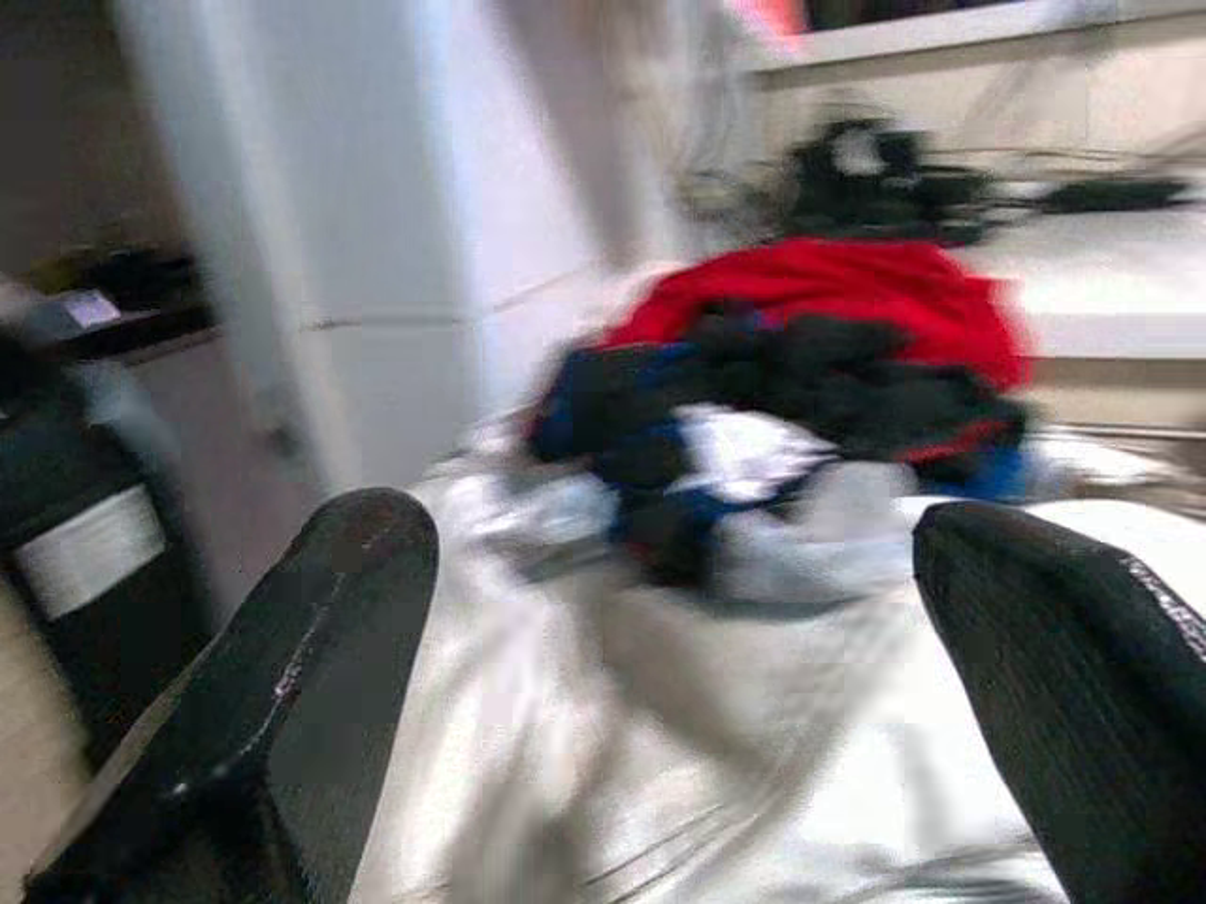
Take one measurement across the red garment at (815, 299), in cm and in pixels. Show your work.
Physical span ≈ 17.4 cm
Edge pixels: (658, 282), (1008, 321)
Span in the image = √((1008 - 658)² + (321 - 282)²) = 352 px
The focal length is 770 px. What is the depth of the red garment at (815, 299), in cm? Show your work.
Depth = focal length · physical span / span in the image = 770 · 17.4 / 352 = 38.1 cm
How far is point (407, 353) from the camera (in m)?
0.455
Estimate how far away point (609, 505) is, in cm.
28.8
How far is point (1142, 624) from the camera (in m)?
0.064
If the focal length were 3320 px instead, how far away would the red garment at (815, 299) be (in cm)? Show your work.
Depth = focal length · physical span / span in the image = 3320 · 17.4 / 352 = 164.1 cm
